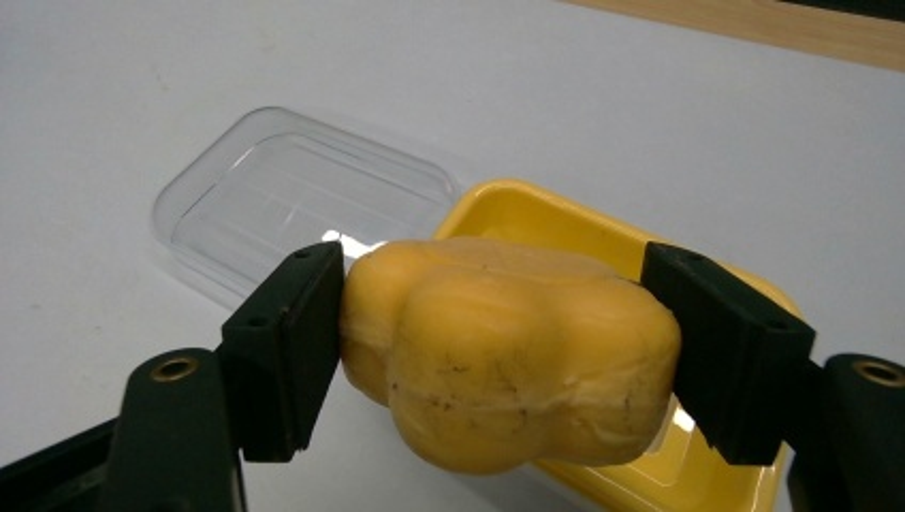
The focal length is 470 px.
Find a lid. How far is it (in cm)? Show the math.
Position in the image: (293, 184)
Opposite edges: (157, 231), (409, 156)
Size in the image = sqrt((409 - 157)^2 + (231 - 156)^2) = 263 px
Real size ≈ 13.3 cm
Distance = focal length * real size / size in the image = 470 * 13.3 / 263 = 23.8 cm
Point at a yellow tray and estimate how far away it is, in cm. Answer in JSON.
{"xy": [679, 478], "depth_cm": 15.6}
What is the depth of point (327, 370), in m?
0.08
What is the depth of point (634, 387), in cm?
7.3
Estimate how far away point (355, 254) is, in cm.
21.8
